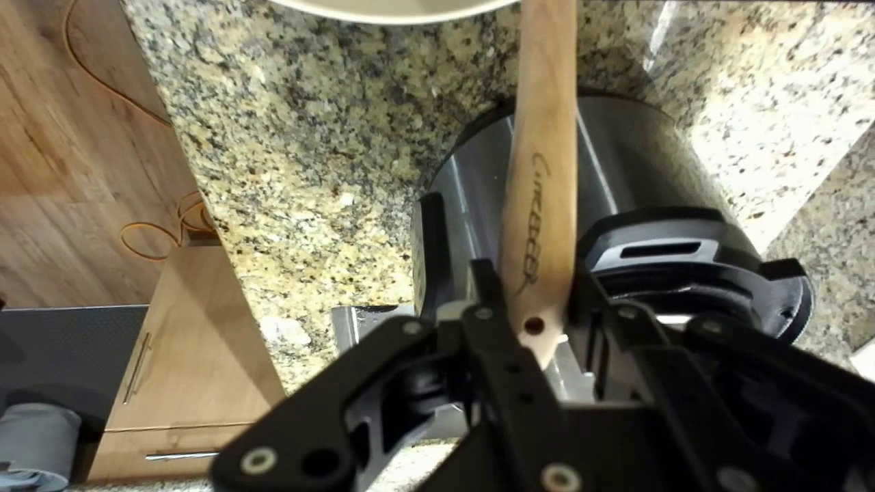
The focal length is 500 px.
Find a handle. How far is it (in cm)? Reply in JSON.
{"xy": [539, 217], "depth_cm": 14.8}
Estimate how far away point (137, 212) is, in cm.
166.5
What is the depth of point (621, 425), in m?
0.09
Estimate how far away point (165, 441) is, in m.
1.24
